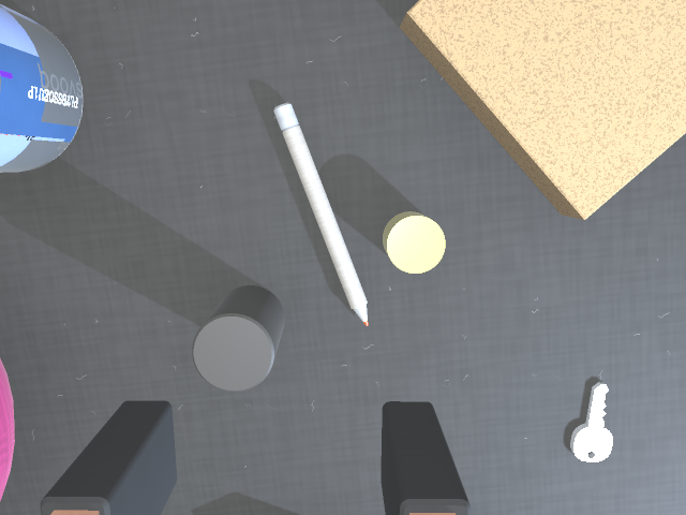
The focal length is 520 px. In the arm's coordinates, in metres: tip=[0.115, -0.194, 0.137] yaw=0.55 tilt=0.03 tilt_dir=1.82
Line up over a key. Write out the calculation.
Key: pixel (593, 430)
Where the gripper would land: (314, 255)
Offset right in the image ≈ 0.150 m
Offset up in the image ≈ -0.094 m
Image right, in the arm's axes = (cos(yaw), sin(yaw)) = (cos(0.55), sin(0.55)) = (0.853, 0.523)
Image up, in the arm's axes = (-sin(yaw), cos(yaw)) = (-0.523, 0.853)
Move = offset right × image right + offset up × image up = 0.150 × (0.853, 0.523) + (-0.094) × (-0.523, 0.853) = (0.177, -0.002) m
New position = tip + move = (0.115, -0.194) + (0.177, -0.002) = (0.292, -0.196) m
Distance to move = √(0.177² + (-0.002)²) = 0.177 m
Lined up already (within 0.02 m)? 0.177 ≥ 0.02, so no
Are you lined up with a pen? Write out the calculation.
Pen: pixel (322, 208)
Where the gripper would land: (314, 255)
Offset right in the image ≈ 0.005 m
Offset up in the image ≈ 0.025 m
Image right, in the arm's axes = (cos(yaw), sin(yaw)) = (cos(0.55), sin(0.55)) = (0.853, 0.523)
Image up, in the arm's axes = (-sin(yaw), cos(yaw)) = (-0.523, 0.853)
Move = offset right × image right + offset up × image up = 0.005 × (0.853, 0.523) + 0.025 × (-0.523, 0.853) = (-0.009, 0.024) m
New position = tip + move = (0.115, -0.194) + (-0.009, 0.024) = (0.106, -0.170) m
Distance to move = √((-0.009)² + 0.024²) = 0.026 m
Lined up (within 0.02 m)? 0.026 ≥ 0.02, so no
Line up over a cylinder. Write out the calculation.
Cylinder: pixel (239, 339)
Where the gripper would land: (314, 255)
Offset right in the image ≈ -0.030 m
Offset up in the image ≈ -0.026 m
Image right, in the arm's axes = (cos(yaw), sin(yaw)) = (cos(0.55), sin(0.55)) = (0.853, 0.523)
Image up, in the arm's axes = (-sin(yaw), cos(yaw)) = (-0.523, 0.853)
Move = offset right × image right + offset up × image up = -0.030 × (0.853, 0.523) + (-0.026) × (-0.523, 0.853) = (-0.012, -0.038) m
New position = tip + move = (0.115, -0.194) + (-0.012, -0.038) = (0.103, -0.232) m
Distance to move = √((-0.012)² + (-0.038)²) = 0.040 m
Lined up already (within 0.02 m)? 0.040 ≥ 0.02, so no
